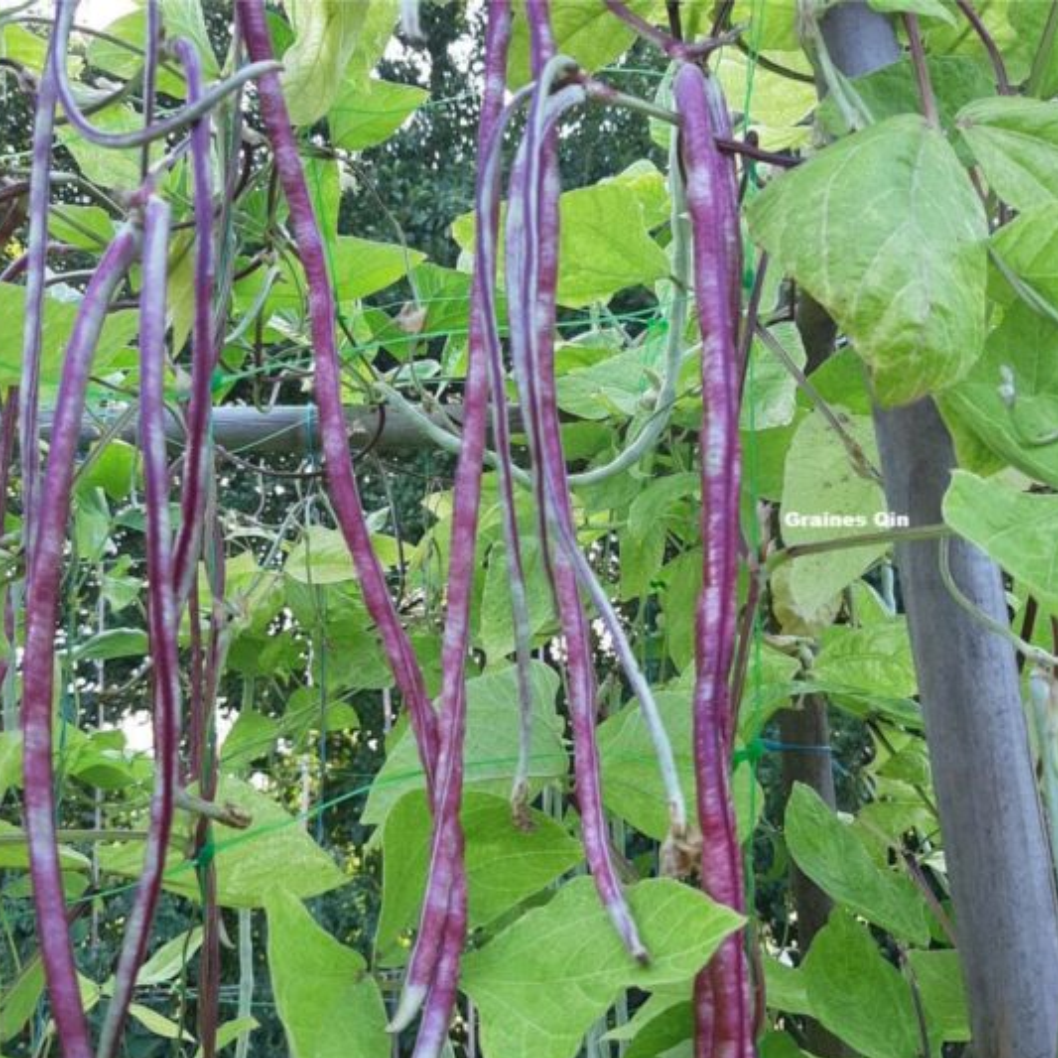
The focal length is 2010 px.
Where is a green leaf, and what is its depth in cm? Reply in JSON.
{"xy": [886, 251], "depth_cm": 81.6}
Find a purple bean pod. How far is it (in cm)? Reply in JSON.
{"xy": [157, 622], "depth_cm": 75.3}
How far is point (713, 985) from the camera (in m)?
0.751
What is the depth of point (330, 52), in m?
0.986
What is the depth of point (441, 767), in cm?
77.0
